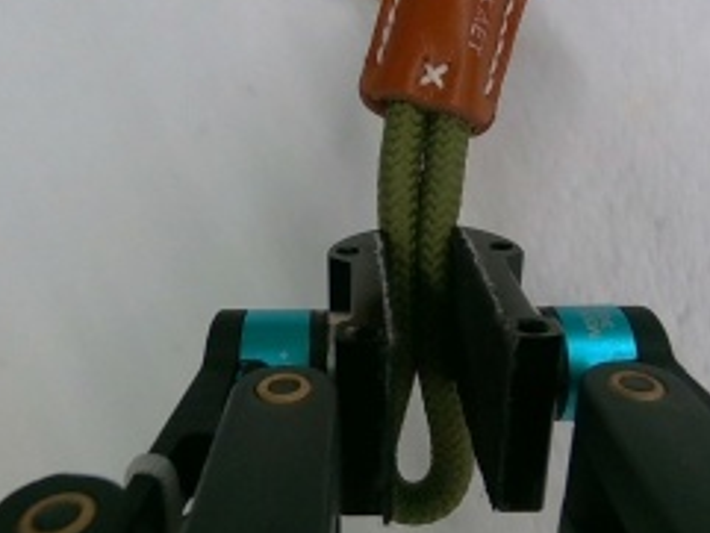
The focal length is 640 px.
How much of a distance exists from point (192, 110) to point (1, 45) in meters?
0.058

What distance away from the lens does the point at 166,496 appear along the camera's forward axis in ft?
0.207

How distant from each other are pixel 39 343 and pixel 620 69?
0.472 feet

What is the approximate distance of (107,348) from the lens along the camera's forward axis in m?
0.146

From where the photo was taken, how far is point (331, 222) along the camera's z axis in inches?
5.58

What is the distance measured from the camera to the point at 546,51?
0.457 feet

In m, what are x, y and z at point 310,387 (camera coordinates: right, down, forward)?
(-0.005, 0.013, 0.070)

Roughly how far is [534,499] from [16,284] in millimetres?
129

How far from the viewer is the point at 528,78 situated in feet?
0.457

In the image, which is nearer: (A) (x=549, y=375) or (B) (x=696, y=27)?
(A) (x=549, y=375)

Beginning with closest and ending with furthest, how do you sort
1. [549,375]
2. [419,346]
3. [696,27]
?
1. [549,375]
2. [419,346]
3. [696,27]

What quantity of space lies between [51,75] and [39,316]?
0.061 meters

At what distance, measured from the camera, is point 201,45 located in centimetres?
15.4

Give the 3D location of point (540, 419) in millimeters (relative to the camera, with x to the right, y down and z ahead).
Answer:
(22, 18, 75)

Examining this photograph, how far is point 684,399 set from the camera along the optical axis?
67 millimetres

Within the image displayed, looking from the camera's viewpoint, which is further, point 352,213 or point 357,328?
point 352,213

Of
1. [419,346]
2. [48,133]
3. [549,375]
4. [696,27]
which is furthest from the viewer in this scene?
[48,133]

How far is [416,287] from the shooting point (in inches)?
3.92

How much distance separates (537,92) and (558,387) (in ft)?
0.271

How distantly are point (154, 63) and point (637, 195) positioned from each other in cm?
11.5

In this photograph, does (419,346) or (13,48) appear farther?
(13,48)

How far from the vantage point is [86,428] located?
0.471ft

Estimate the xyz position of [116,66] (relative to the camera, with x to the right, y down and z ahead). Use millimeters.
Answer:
(-59, -49, 157)
